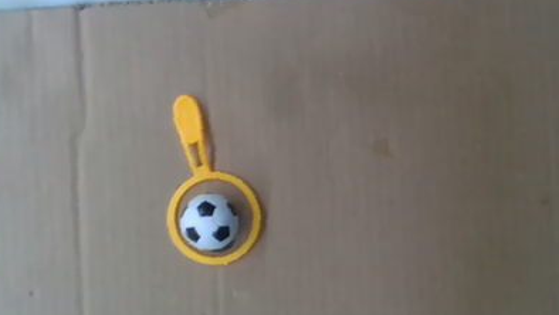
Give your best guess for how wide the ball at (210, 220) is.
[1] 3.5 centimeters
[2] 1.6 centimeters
1
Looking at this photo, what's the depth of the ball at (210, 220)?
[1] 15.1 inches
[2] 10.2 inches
1
